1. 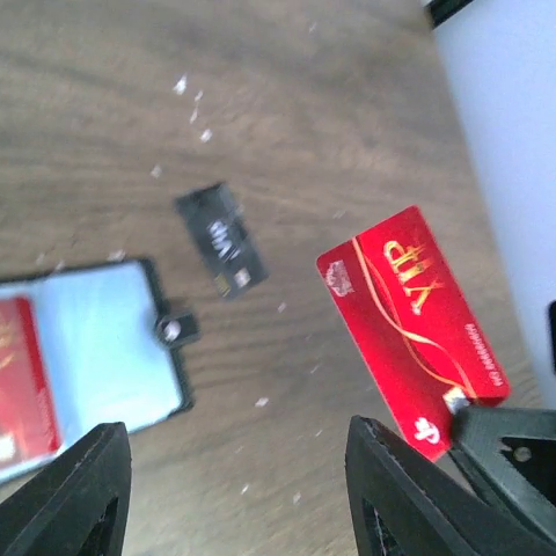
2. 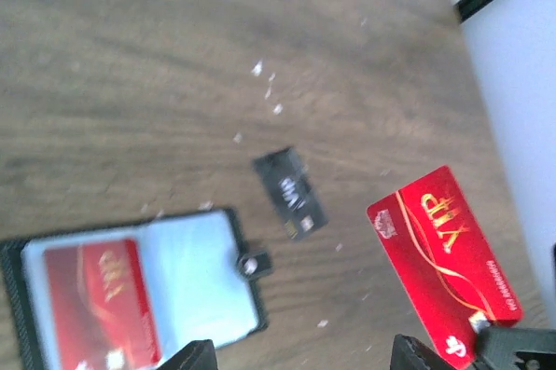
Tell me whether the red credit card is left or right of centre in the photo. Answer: right
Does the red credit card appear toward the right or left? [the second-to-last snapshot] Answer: right
